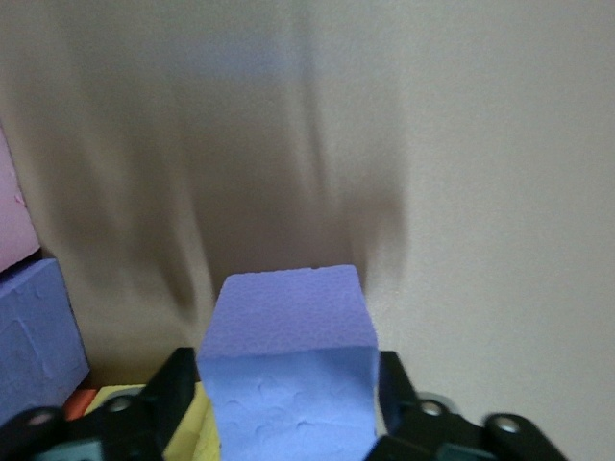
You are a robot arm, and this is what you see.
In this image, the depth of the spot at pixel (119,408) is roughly 10.7 cm.
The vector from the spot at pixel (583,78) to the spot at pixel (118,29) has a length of 17.9 cm.
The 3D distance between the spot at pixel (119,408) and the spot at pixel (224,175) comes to 9.1 cm.
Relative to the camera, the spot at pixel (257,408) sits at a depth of 12.1 cm.
